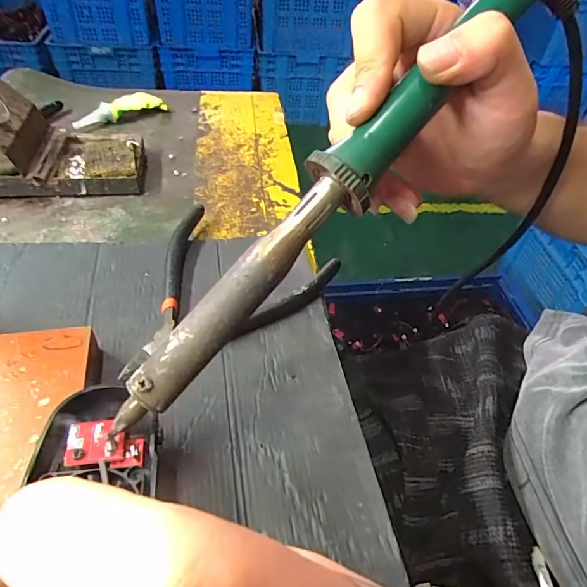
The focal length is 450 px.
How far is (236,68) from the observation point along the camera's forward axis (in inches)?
70.07

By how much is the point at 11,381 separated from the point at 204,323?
11.3 cm

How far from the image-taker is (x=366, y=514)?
0.207m

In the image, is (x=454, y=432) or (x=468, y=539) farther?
(x=454, y=432)

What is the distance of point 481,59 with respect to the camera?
176mm

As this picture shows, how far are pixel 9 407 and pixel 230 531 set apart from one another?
7.04 inches

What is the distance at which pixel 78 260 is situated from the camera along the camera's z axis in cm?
30.8

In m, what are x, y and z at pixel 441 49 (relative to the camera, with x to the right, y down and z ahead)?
(0.059, -0.098, 0.179)

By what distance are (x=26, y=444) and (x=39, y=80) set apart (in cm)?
42.5

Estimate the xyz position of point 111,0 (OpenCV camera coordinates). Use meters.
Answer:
(-0.616, -0.988, 1.512)

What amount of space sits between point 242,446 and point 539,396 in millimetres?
222

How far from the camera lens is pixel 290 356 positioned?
0.267 meters

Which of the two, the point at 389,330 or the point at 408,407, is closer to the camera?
the point at 408,407

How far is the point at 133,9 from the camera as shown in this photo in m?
1.539

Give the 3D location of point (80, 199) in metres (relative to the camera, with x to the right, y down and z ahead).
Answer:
(-0.171, -0.076, 0.359)

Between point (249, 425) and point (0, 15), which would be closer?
point (249, 425)

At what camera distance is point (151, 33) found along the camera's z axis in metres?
1.618

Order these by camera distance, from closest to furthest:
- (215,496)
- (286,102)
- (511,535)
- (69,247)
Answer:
(215,496) < (511,535) < (69,247) < (286,102)

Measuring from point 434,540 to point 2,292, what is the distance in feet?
1.044

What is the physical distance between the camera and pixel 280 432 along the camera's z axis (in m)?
0.234

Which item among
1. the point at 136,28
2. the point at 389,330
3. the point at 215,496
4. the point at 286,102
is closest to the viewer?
the point at 215,496

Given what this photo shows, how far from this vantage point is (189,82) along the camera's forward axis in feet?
5.965

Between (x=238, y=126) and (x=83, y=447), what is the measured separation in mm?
366
